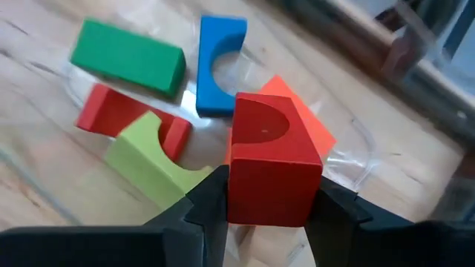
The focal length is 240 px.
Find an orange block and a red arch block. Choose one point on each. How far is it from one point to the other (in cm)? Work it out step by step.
Orange block: pixel (312, 122), depth: about 16.1 cm
Red arch block: pixel (271, 160), depth: about 7.7 cm
Offset across the image: about 4.1 cm
Depth offset = 16.1 - 7.7 = 8.4 cm
Straight-line distance = sqrt(offset across the image^2 + depth offset^2) = sqrt(4.1^2 + 8.4^2) = 9.3 cm
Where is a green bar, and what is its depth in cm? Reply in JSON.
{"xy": [130, 55], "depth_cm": 15.0}
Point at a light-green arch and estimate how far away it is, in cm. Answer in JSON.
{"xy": [148, 163], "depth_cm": 13.8}
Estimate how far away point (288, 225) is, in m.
0.088
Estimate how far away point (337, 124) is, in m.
0.197
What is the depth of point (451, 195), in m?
0.203
